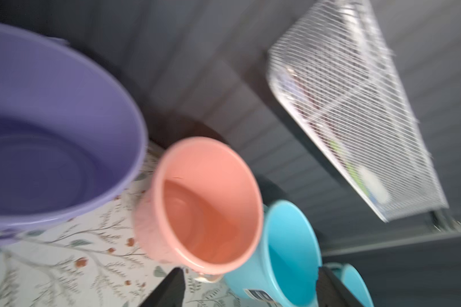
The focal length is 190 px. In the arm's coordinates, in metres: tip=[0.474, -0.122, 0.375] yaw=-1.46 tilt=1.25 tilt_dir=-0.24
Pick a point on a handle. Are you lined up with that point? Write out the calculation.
Handle: pixel (208, 278)
Going straight down, the gripper lands at: (83, 304)
Offset right in the picture ≈ 0.110 m
Offset up in the picture ≈ 0.027 m
Picture right, in the arm's axes = (cos(yaw), sin(yaw)) = (cos(-1.46), sin(-1.46)) = (0.111, -0.994)
Picture up, in the arm's axes = (-sin(yaw), cos(yaw)) = (0.994, 0.111)
Move = offset right · picture right + offset up · picture up = 0.110 · (0.111, -0.994) + 0.027 · (0.994, 0.111) = (0.039, -0.106) m
Goal = tip + move = (0.474, -0.122) + (0.039, -0.106) = (0.513, -0.228) m
Length of the move = √(0.039² + (-0.106)²) = 0.113 m
Lined up (within 0.02 m)? 0.113 ≥ 0.02, so no
